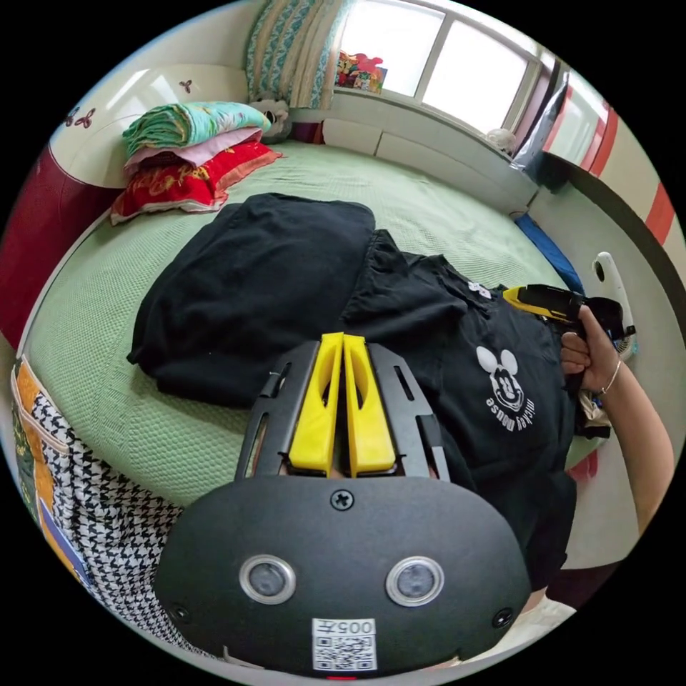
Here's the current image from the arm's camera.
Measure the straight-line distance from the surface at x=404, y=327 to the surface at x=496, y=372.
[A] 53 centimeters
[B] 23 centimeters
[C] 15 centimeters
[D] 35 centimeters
B

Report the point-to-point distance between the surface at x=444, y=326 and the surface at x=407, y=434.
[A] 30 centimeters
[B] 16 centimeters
A

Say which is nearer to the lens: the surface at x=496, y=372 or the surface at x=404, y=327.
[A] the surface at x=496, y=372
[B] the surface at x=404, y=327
B

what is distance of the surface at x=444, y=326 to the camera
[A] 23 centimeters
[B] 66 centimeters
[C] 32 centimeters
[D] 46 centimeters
C

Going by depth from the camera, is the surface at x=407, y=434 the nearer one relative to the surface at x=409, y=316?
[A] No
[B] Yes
B

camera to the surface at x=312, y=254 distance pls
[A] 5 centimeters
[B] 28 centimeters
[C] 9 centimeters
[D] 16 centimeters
B

